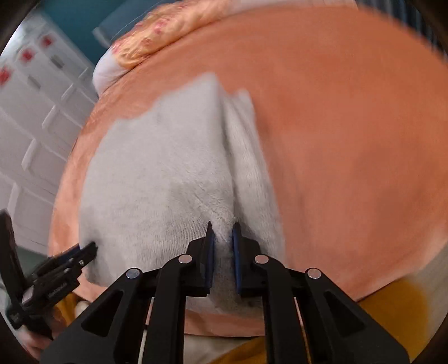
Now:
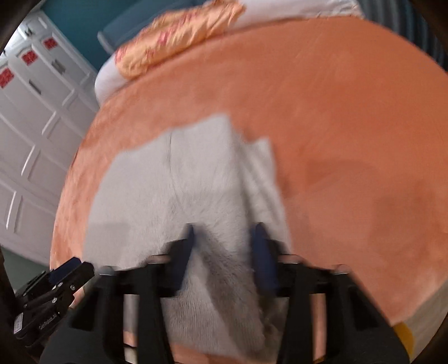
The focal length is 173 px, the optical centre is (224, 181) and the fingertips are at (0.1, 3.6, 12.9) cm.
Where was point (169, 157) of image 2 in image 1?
[160, 118]
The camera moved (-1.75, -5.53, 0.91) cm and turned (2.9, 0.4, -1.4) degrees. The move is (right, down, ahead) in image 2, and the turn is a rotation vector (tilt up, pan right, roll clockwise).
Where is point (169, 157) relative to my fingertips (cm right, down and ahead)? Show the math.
In image 1: (160, 118)
Lens distortion: too large to triangulate
Depth ≈ 19.6 cm
Right of the camera ≈ -6.4 cm
Down from the camera ≈ -2.8 cm
Offset = (right, down, depth) − fingertips = (-6.4, -2.8, 19.6) − (0.1, 3.6, 12.9) = (-6.5, -6.4, 6.7) cm
Between the fingers? no
